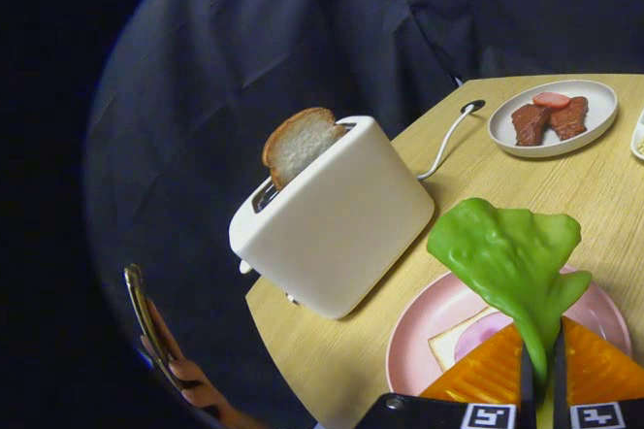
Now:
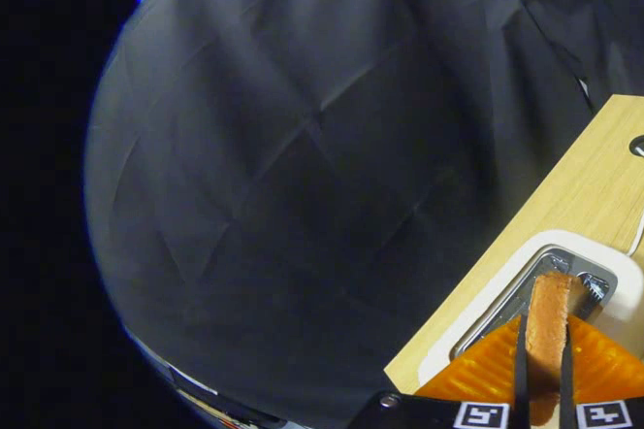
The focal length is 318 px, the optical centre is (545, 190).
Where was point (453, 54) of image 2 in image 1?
[351, 52]
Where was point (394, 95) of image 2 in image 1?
[299, 81]
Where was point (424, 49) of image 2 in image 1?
[328, 47]
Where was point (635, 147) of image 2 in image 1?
[465, 109]
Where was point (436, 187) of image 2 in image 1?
hidden
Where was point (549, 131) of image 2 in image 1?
hidden
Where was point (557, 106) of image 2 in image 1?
[434, 100]
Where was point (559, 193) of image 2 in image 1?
[399, 146]
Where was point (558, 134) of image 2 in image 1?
hidden
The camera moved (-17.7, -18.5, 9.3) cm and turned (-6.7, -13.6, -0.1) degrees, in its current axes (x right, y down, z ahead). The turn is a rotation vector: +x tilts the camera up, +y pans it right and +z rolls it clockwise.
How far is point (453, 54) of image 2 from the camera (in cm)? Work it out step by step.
Match in image 1: (351, 52)
Lens distortion: too large to triangulate
Depth by eye ≈ 74.5 cm
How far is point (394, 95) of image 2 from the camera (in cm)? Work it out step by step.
Match in image 1: (299, 81)
Lens distortion: too large to triangulate
Depth by eye ≈ 66.6 cm
